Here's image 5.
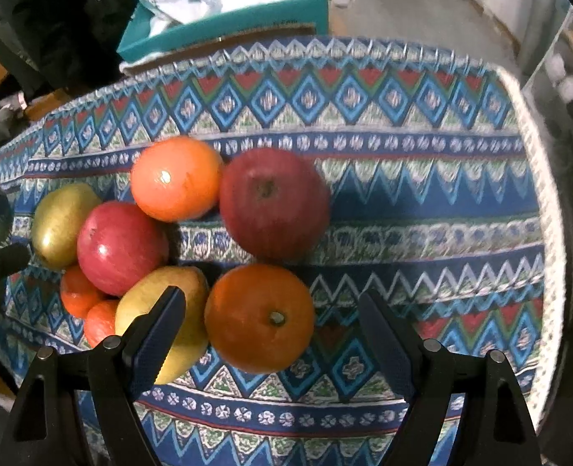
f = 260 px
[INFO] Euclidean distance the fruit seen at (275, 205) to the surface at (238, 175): 2.8 centimetres
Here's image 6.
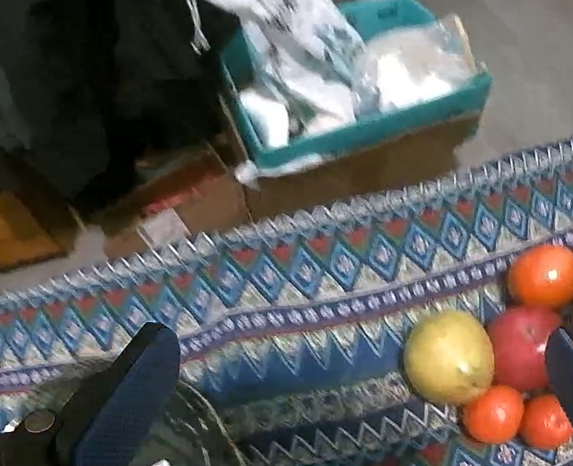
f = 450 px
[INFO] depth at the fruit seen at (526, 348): 28.8 centimetres
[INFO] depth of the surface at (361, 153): 57.5 centimetres
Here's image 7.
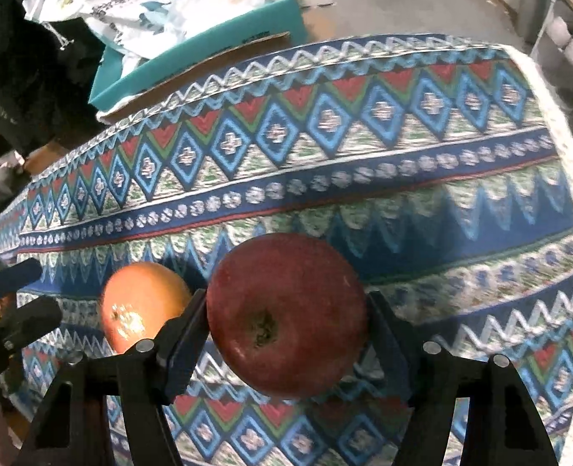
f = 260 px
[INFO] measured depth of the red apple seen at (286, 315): 8.6 centimetres
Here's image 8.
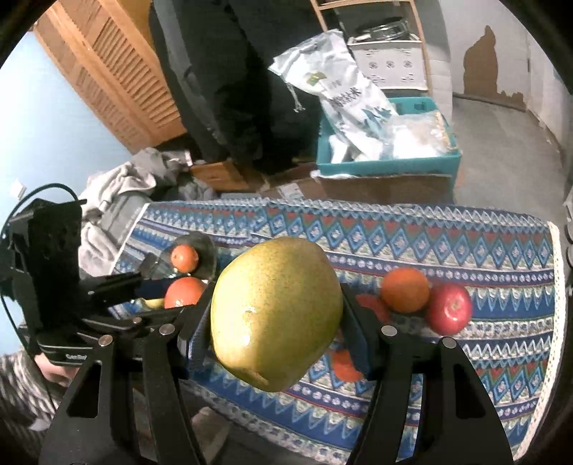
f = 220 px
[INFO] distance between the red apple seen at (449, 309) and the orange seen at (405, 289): 6.6 centimetres
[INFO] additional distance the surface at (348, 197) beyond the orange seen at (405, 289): 33.1 centimetres
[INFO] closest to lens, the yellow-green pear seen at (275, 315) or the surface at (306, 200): the yellow-green pear seen at (275, 315)
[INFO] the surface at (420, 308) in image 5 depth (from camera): 15.5 centimetres
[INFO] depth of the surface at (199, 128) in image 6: 86.0 centimetres
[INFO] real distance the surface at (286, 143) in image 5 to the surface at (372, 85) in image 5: 9.3 centimetres
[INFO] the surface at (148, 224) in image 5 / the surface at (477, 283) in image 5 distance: 23.6 centimetres
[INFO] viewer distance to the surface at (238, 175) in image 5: 13.7 centimetres
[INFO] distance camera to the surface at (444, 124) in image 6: 58.6 centimetres
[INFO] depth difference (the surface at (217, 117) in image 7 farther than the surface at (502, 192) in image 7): 5.4 centimetres
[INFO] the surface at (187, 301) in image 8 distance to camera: 14.9 centimetres
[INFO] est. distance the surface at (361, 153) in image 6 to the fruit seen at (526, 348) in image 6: 35.5 centimetres
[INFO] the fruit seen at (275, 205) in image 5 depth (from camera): 13.0 centimetres
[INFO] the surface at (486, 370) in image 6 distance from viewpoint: 27.8 centimetres
